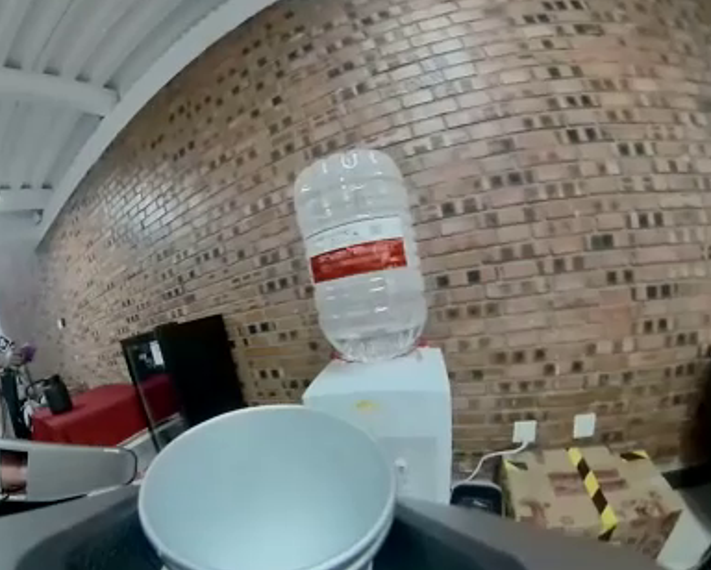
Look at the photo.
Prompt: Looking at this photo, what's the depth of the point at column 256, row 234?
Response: Looks like 46.4 in.

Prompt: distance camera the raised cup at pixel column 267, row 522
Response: Somewhere near 2.8 in.

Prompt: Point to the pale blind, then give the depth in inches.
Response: I can't spot any pale blind.

